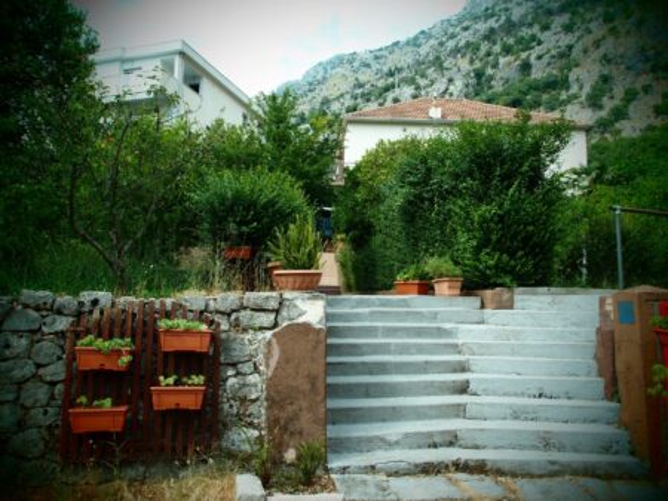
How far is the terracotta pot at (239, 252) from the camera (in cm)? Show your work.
Edges: (222, 253), (252, 253)
Real size ≈ 39.7 cm
Size in pixels = 252 - 222 = 30 px
Focal length ≈ 440 px
Distance = focal length * real size / size in pixels = 440 * 39.7 / 30 = 582.3 cm
